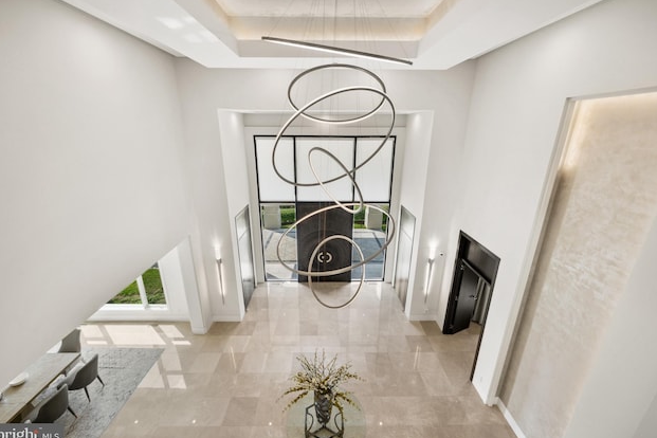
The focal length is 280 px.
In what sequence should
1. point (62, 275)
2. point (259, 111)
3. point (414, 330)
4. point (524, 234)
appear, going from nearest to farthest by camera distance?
point (62, 275), point (524, 234), point (259, 111), point (414, 330)

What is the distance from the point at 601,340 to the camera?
10.7 ft

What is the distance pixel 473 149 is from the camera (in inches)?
229

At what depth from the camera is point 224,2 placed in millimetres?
4042

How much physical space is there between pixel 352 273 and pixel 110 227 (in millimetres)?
7147

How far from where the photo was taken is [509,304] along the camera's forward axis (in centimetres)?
458

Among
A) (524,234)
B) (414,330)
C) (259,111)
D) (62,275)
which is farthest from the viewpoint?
(414,330)

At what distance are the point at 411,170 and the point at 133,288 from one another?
8.88 m

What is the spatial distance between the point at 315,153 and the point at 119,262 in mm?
5463

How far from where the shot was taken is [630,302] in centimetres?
283

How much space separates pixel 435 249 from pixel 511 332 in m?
2.57

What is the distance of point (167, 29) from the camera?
347 cm

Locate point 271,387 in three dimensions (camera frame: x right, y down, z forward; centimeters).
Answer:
(-113, 336, 556)

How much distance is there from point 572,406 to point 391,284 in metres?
5.86

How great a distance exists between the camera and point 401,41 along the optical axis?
4.64 meters

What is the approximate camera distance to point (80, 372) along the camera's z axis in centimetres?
506

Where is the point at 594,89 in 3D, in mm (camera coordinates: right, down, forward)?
(2974, -1449, 3158)

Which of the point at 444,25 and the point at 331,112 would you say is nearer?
the point at 444,25

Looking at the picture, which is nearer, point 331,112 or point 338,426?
point 338,426

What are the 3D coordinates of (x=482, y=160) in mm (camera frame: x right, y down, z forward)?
(2995, -1135, 5458)

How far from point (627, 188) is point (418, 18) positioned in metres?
3.68

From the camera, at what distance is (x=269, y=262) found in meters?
10.4

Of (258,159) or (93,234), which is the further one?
(258,159)
